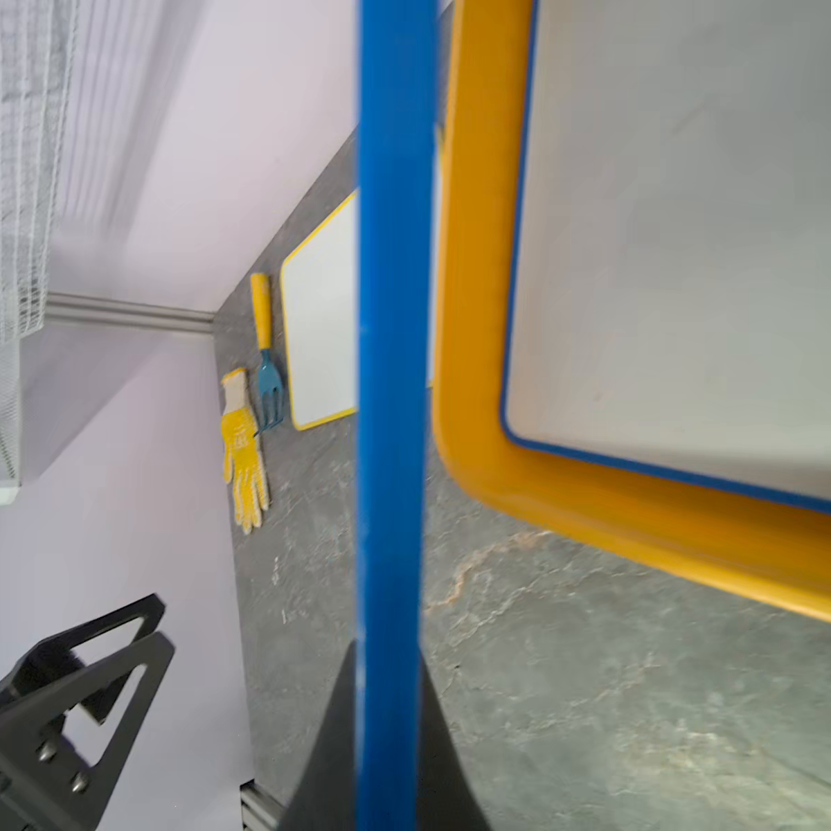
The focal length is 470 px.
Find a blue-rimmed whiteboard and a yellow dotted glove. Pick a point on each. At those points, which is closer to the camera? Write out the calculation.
Blue-rimmed whiteboard: pixel (775, 292), depth ≈ 21.0 cm
Yellow dotted glove: pixel (244, 471), depth ≈ 69.1 cm
Comparison: 21.0 < 69.1
Closer: blue-rimmed whiteboard
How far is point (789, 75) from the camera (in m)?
0.21
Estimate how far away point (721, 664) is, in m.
0.24
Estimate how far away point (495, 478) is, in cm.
27.8
